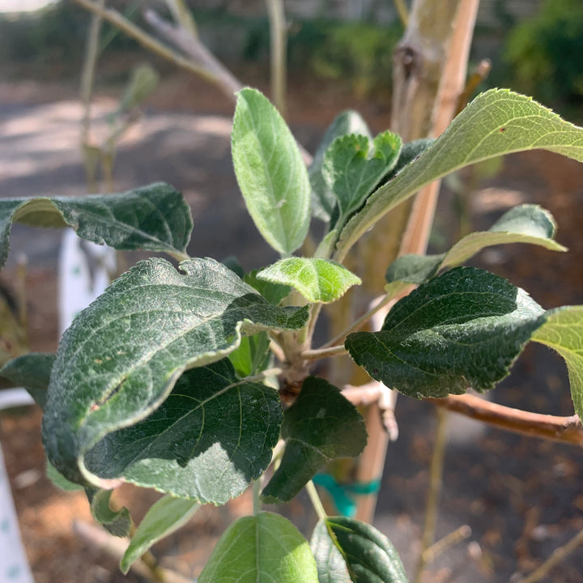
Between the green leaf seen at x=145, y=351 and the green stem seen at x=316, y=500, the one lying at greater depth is the green stem.
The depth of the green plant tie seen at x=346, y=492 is 403 millimeters.
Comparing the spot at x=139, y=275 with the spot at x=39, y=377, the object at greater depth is the spot at x=39, y=377.
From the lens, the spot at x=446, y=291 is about 236 millimeters away.
